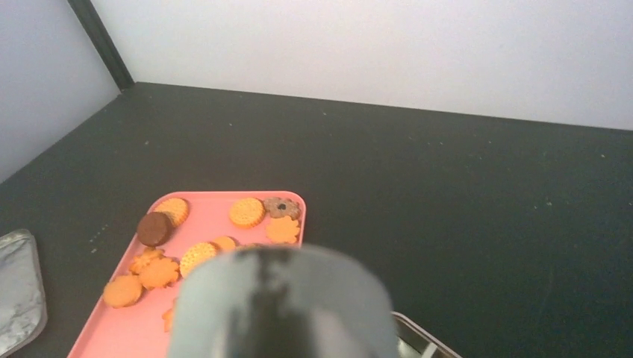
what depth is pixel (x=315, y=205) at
Looks like 44 cm.
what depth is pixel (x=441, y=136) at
Looks like 51 cm.
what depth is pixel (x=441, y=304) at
Looks like 33 cm.
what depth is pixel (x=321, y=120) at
Looks like 57 cm.
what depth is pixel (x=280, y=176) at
Looks like 48 cm.
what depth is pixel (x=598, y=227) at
Looks like 37 cm.
